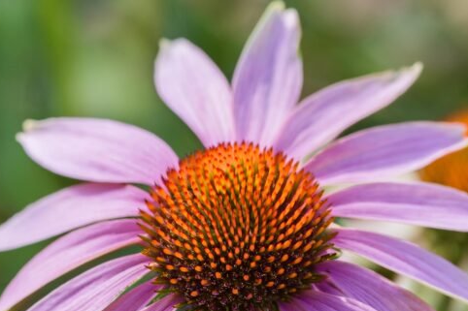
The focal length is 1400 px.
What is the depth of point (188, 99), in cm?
27.8
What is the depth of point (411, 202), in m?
0.254
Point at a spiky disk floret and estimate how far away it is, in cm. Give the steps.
Pixel: (236, 230)
Endpoints: (143, 239), (329, 218)
Apparent size = √((329 − 143)² + (239 − 218)²) = 187 px
Actual size ≈ 3.4 cm
Distance = focal length × actual size ÷ apparent size = 1400 × 3.4 ÷ 187 = 25.5 cm
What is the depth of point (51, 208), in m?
0.265
